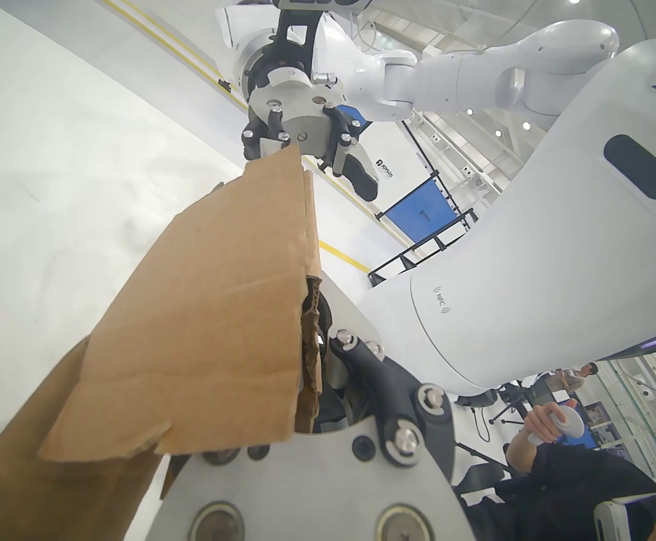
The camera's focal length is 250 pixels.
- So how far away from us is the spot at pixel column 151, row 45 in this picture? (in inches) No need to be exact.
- The camera is 75 inches from the spot at pixel column 151, row 45.
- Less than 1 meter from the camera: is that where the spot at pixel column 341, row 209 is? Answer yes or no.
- no
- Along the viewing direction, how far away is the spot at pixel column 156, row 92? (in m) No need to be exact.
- I'd say 1.65 meters.
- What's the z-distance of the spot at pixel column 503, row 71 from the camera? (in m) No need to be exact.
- That's 0.31 meters.
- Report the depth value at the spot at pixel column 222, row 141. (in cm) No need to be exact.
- 194 centimeters, roughly.
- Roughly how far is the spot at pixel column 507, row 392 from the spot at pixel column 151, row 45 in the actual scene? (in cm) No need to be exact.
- Best guess: 613 centimeters.
